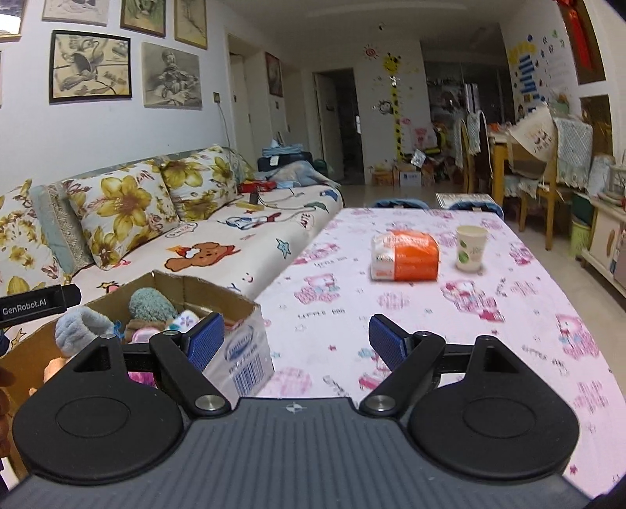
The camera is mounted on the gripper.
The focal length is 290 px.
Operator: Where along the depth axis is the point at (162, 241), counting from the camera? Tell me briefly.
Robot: The depth is 1023 millimetres.
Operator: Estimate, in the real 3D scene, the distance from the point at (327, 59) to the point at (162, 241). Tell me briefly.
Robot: My estimate is 3357 millimetres.
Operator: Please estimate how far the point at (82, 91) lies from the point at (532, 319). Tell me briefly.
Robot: Just about 1593 millimetres.
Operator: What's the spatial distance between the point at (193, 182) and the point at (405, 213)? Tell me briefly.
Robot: Just about 963 millimetres.
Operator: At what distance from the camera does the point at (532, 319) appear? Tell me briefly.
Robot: 255 millimetres or so.
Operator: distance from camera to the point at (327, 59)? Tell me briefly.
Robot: I'd say 3168 millimetres.
